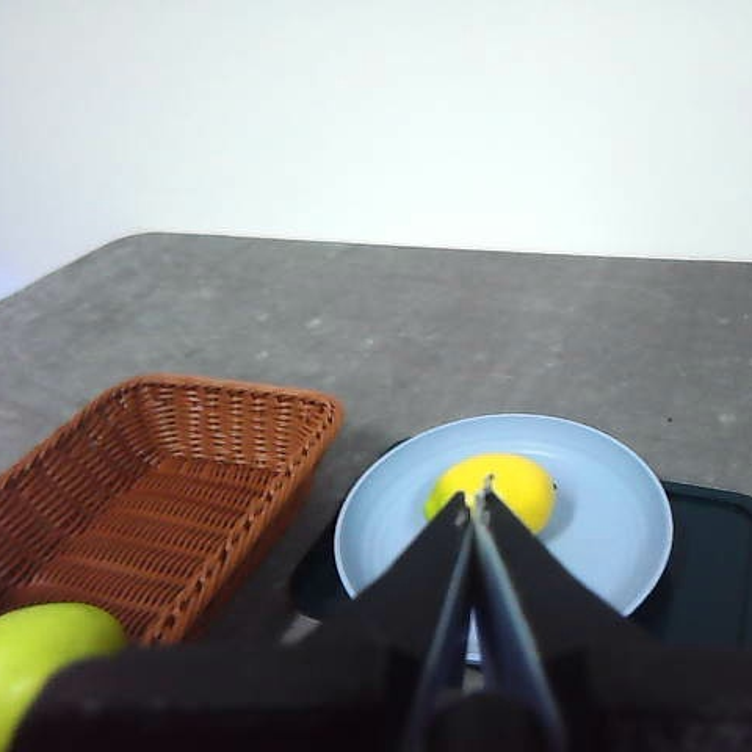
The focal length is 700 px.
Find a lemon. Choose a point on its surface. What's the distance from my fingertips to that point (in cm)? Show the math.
Where the fingertips would meet: pixel (478, 543), depth ≈ 12.3 cm
Lemon: pixel (520, 481), depth ≈ 40.2 cm
Ahead = object depth − fingertip depth = 40.2 − 12.3 = 27.9 cm
Right of the fingertips ≈ 2.6 cm
Down from the fingertips ≈ 3.2 cm
Straight-line distance = √(ahead² + right² + down²) = √(27.9² + 2.6² + 3.2²) = 28.2 cm
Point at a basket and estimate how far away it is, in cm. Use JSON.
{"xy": [159, 494], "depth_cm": 49.7}
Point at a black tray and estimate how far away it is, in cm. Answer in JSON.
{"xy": [713, 596], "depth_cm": 38.7}
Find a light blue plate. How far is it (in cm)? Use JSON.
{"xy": [608, 531], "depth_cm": 42.2}
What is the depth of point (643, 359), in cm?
59.7
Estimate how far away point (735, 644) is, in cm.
36.1
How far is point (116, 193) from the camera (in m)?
0.973
